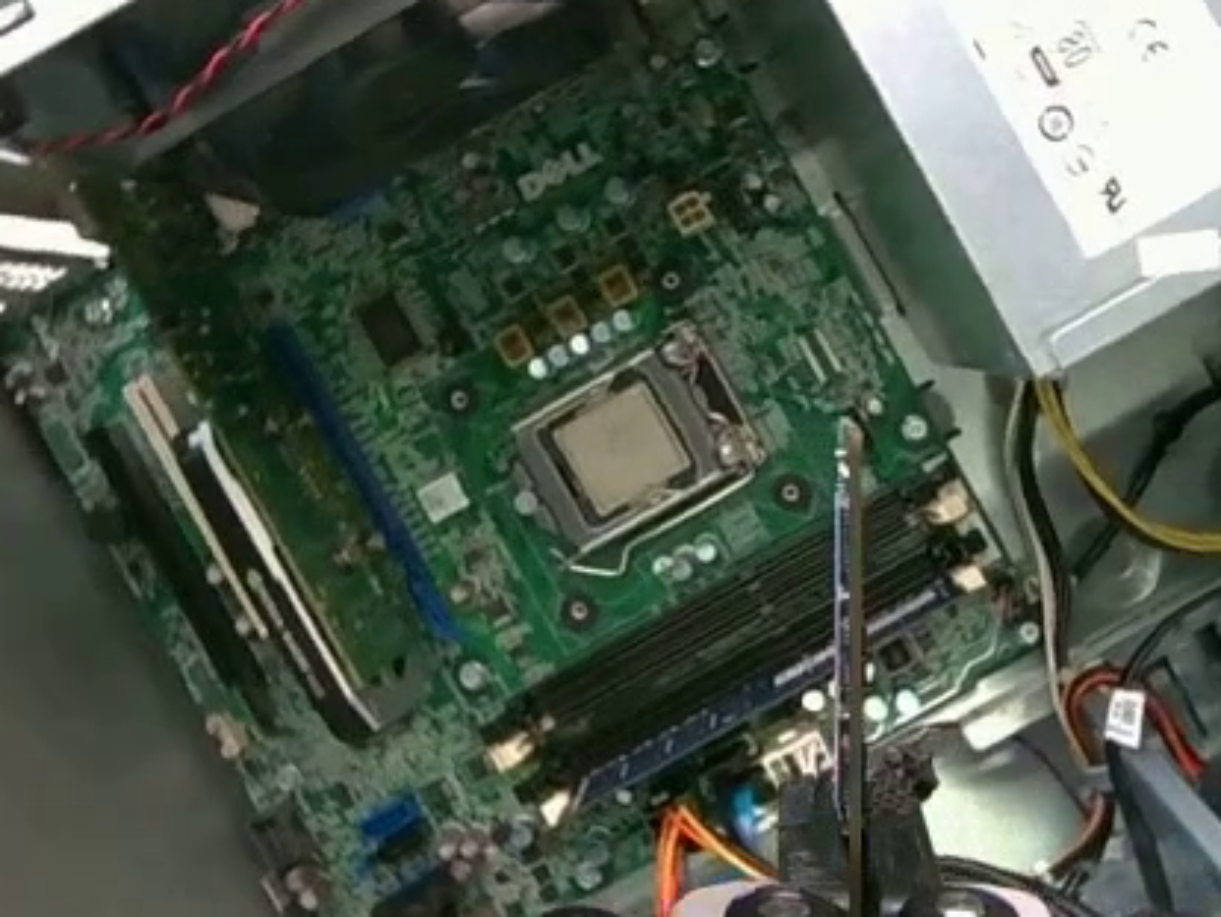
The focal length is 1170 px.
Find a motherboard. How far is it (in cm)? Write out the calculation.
Pixel: (446, 461)
Endpoints: (160, 632), (853, 277)
Apparent span = √((853 − 160)² + (632 − 277)²) = 779 px
True span ≈ 24.2 cm
Distance = focal length × true span ÷ apparent span = 1170 × 24.2 ÷ 779 = 36.3 cm
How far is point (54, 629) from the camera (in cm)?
32.5
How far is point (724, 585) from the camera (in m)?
0.356
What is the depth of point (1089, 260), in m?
0.218
